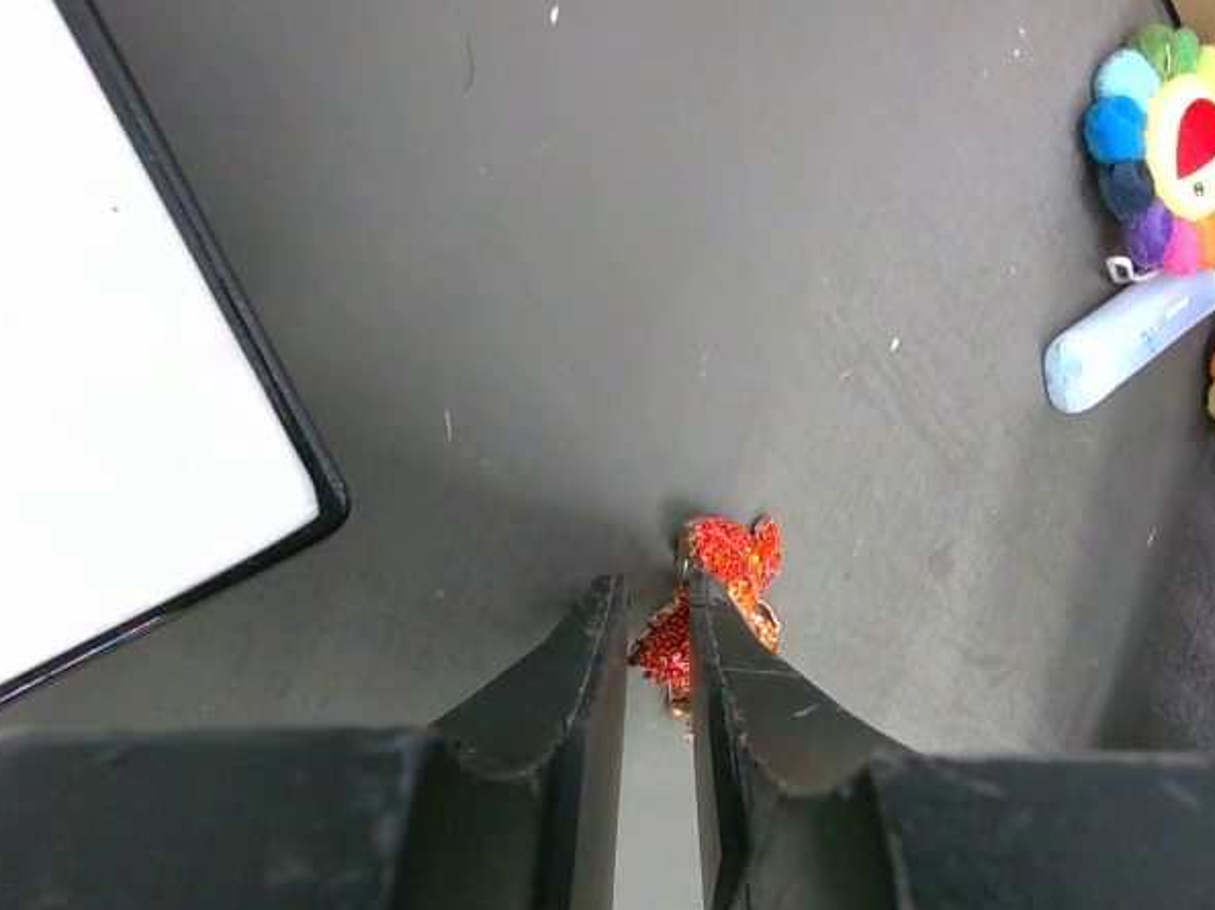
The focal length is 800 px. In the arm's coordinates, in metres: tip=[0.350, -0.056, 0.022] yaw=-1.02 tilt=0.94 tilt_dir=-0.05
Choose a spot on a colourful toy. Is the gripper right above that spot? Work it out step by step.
Colourful toy: pixel (1160, 121)
Where the gripper would land: (629, 585)
Gap right in the picture: about 0.165 m
Gap up in the picture: about 0.110 m
Picture right, in the arm's axes = (cos(yaw), sin(yaw)) = (cos(-1.02), sin(-1.02)) = (0.523, -0.852)
Picture up, in the arm's axes = (-sin(yaw), cos(yaw)) = (0.852, 0.523)
Move = gap right * picture right + gap up * picture up = 0.165 * (0.523, -0.852) + 0.110 * (0.852, 0.523) = (0.180, -0.083) m
Goal = tip + move = (0.350, -0.056) + (0.180, -0.083) = (0.530, -0.139) m
Distance to move = sqrt(0.180^2 + (-0.083)^2) = 0.198 m
Lined up (within 0.02 m)? 0.198 >= 0.02, so no
